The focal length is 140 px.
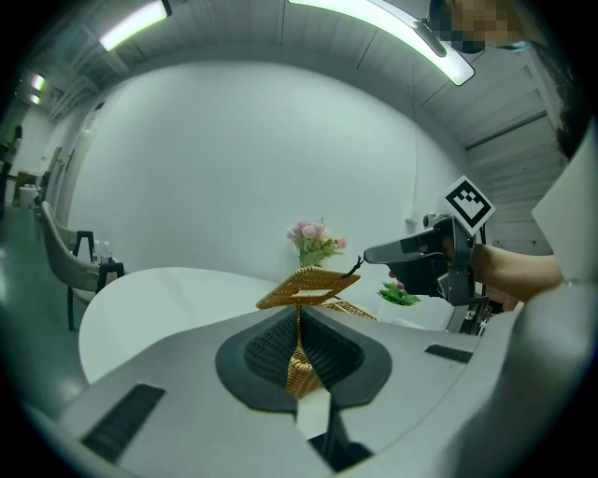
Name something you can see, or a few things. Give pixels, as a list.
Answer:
- lid (308, 285)
- box (348, 309)

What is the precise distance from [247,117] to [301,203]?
0.610 metres

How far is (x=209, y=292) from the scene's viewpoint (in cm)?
35.9

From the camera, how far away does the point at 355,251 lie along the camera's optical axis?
2.342 feet

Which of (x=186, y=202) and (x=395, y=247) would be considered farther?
(x=186, y=202)

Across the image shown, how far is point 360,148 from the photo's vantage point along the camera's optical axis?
718 mm

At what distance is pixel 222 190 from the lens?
2.056 ft

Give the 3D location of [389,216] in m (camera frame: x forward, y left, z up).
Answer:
(0.743, -0.526, 0.129)

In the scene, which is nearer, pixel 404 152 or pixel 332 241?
pixel 332 241

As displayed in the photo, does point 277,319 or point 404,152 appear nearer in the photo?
point 277,319

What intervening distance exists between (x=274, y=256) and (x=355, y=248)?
420 mm

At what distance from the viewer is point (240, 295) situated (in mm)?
420

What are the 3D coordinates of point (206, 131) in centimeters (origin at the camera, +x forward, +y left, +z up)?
(60.6, 53.5, 61.4)

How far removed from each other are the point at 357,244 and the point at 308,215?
30.0 cm

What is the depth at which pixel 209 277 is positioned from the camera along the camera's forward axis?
17.49 inches

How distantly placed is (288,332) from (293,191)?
0.650m

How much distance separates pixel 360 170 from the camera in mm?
717

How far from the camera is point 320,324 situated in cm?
8.2
